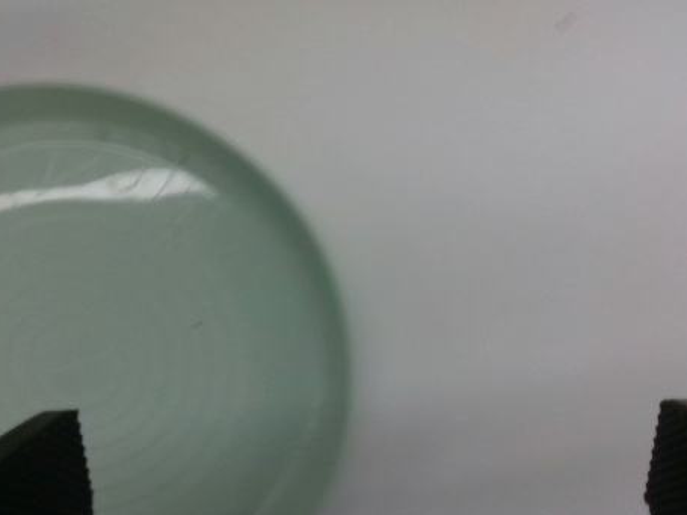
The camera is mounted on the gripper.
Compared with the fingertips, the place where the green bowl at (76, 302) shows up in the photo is higher.
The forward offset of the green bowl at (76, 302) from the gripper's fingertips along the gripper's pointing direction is 10 cm.
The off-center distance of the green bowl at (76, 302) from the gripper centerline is 9 cm to the left.
